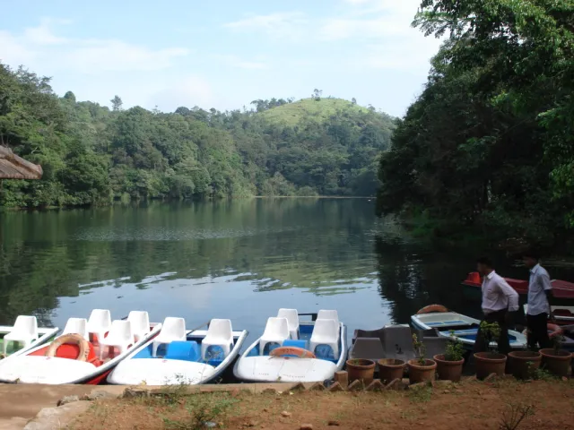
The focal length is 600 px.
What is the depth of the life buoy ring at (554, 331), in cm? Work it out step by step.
Edges: (547, 330), (563, 330)
Physical size: about 28.5 cm
Size in pixels = 563 - 547 = 16 px
Depth = focal length * physical size / size in pixels = 600 * 28.5 / 16 = 1068.8 cm
